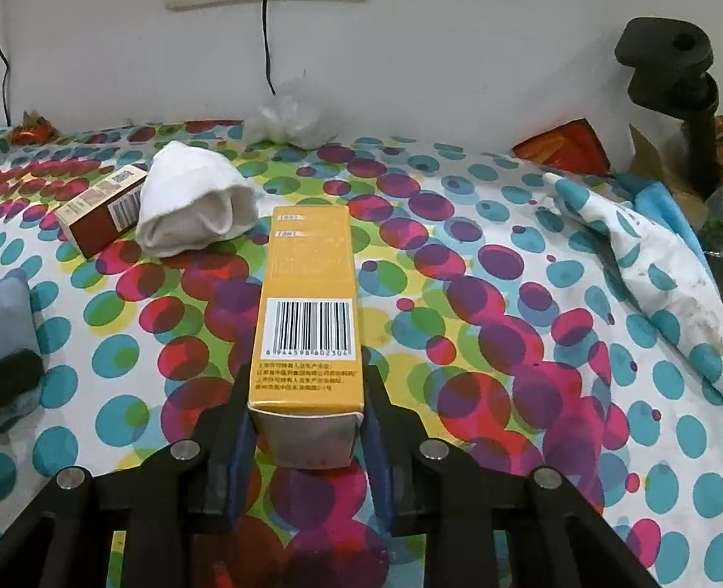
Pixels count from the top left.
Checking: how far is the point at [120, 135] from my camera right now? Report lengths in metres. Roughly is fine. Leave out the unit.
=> 0.30
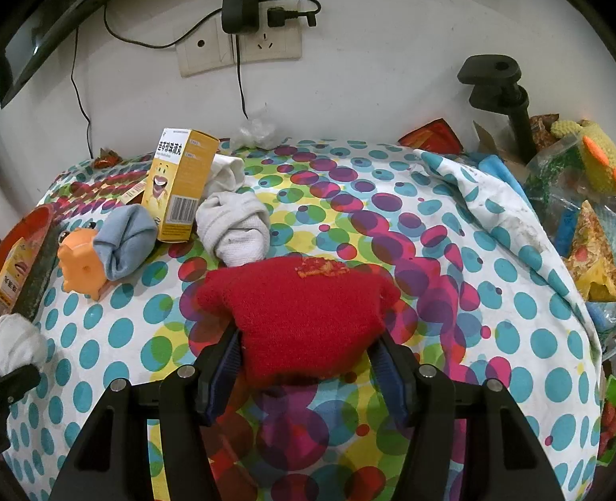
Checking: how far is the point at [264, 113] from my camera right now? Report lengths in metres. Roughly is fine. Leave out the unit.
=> 0.30
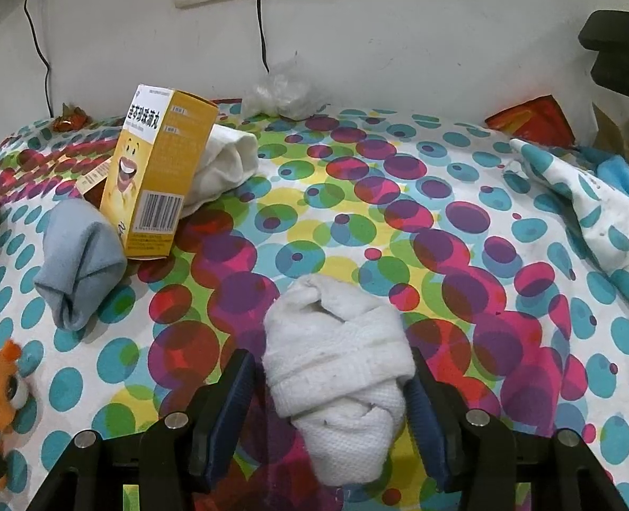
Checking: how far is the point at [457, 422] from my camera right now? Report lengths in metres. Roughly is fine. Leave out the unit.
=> 0.07
